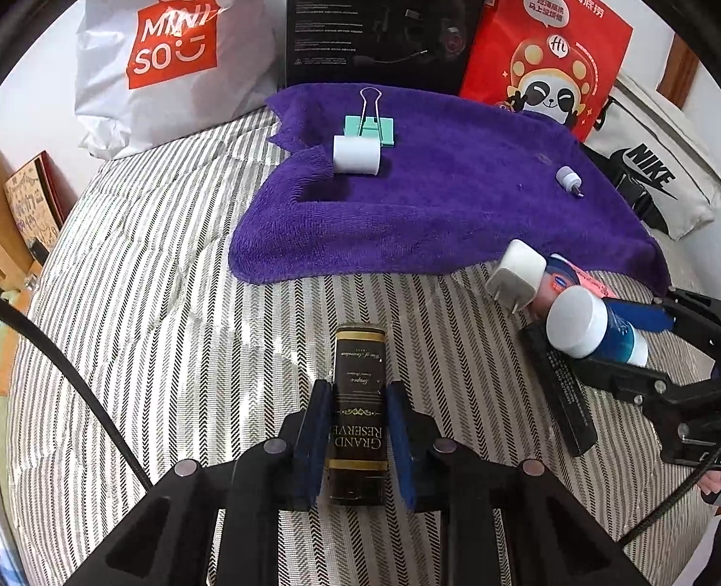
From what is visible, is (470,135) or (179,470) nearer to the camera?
(179,470)

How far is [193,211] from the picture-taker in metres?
0.180

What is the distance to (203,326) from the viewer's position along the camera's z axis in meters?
0.134

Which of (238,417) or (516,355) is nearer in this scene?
(238,417)

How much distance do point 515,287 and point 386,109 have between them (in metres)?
0.222

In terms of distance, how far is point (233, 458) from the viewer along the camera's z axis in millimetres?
102

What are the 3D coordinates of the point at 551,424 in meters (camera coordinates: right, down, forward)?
(0.102, 0.067, 0.121)

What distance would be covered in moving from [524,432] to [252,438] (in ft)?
0.422

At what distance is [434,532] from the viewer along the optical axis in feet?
0.296

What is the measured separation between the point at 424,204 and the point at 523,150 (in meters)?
0.203

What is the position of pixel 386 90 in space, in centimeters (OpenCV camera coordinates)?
(2.7, -20.7, 24.8)

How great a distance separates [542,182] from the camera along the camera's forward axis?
0.242 meters

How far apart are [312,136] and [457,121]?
0.177 meters

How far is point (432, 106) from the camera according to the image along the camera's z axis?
10.29 inches

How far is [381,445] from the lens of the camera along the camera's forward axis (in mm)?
105

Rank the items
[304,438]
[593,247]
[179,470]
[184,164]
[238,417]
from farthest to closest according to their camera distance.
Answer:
[184,164] → [593,247] → [238,417] → [304,438] → [179,470]

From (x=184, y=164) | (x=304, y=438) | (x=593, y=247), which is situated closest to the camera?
(x=304, y=438)

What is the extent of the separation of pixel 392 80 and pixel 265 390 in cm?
34.0

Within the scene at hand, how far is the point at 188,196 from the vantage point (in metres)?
0.189

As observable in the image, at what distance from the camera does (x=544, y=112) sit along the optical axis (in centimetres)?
28.4

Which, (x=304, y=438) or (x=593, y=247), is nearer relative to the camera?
(x=304, y=438)

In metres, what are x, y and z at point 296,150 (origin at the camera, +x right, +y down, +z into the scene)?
(-0.038, -0.086, 0.159)

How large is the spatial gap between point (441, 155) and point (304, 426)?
0.239m
